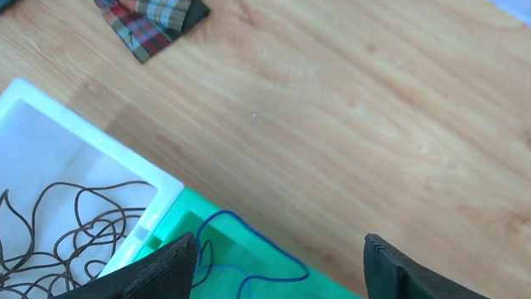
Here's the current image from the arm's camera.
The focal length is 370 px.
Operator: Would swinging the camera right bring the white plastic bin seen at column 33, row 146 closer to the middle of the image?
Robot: no
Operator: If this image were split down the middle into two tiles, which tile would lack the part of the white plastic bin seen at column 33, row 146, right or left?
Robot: right
